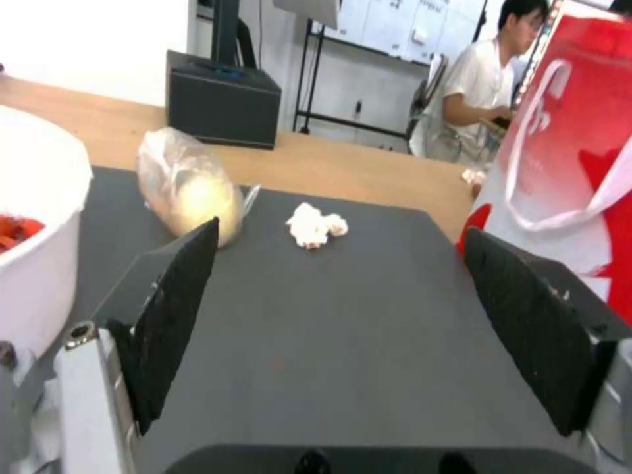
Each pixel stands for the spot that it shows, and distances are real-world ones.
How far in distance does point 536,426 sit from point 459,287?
0.165 m

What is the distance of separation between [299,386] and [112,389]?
0.219 m

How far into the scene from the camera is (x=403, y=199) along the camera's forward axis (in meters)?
0.643

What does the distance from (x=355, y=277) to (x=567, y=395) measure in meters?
0.322

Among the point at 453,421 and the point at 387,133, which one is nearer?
the point at 453,421

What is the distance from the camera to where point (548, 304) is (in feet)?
0.283

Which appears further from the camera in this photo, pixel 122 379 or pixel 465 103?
pixel 465 103

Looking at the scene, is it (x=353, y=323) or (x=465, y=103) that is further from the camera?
(x=465, y=103)

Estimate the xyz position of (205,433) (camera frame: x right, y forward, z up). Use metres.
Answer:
(-0.078, 0.227, -0.103)

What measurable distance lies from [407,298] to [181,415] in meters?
0.273

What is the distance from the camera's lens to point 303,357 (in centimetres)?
29.5

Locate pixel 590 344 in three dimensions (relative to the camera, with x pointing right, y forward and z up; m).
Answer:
(0.064, 0.074, -0.018)

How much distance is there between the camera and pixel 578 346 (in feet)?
0.254

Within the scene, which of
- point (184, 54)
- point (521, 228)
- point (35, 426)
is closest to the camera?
point (35, 426)

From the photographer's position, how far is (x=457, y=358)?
13.64 inches

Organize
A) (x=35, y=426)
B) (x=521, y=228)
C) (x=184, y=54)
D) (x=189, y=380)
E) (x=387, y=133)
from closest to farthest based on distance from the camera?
(x=35, y=426), (x=189, y=380), (x=521, y=228), (x=184, y=54), (x=387, y=133)

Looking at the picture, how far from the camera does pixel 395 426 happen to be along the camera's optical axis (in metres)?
0.270

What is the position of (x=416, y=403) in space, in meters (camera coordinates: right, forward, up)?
(0.092, 0.291, -0.112)

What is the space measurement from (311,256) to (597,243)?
0.308 metres

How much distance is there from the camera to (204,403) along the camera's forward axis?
242mm

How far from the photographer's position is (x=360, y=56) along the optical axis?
10.374ft

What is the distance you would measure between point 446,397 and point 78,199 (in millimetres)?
331

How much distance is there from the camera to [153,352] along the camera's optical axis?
0.084 meters
